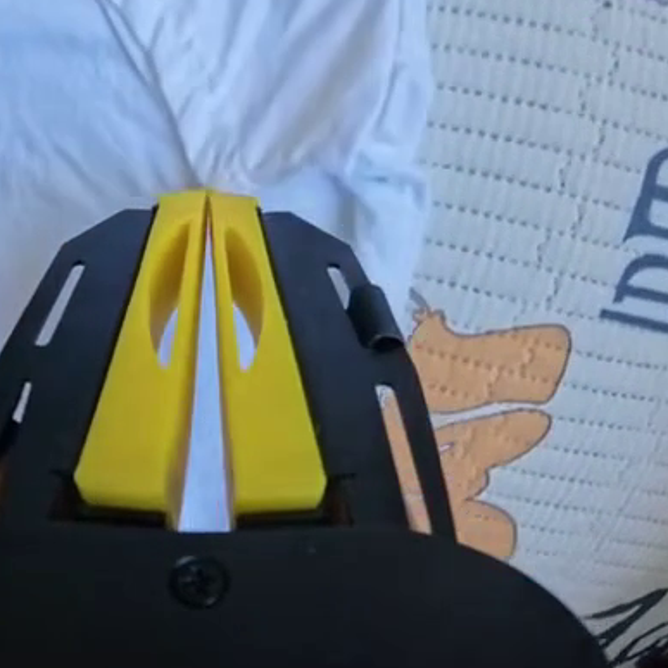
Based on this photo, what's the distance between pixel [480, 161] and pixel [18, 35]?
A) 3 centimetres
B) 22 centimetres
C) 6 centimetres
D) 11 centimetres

B) 22 centimetres

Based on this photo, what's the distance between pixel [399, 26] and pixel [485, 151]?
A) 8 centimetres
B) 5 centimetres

B) 5 centimetres

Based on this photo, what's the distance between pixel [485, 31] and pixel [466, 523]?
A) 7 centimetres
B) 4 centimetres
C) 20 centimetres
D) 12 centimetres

C) 20 centimetres

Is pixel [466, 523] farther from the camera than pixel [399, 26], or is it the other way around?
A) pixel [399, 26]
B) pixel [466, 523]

B) pixel [466, 523]

